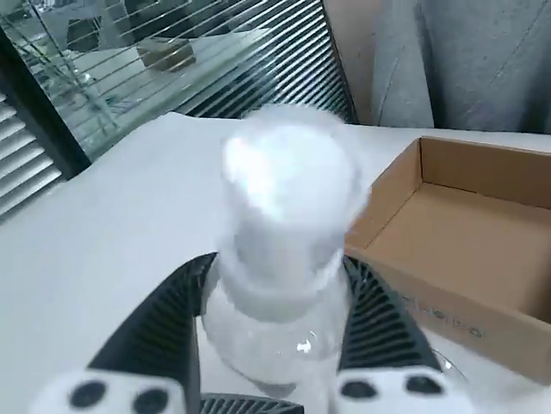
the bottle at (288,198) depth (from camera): 9 centimetres
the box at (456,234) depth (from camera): 36 centimetres
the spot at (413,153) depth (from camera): 39 centimetres
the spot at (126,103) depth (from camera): 74 centimetres
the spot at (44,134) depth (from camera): 60 centimetres
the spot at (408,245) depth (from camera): 36 centimetres
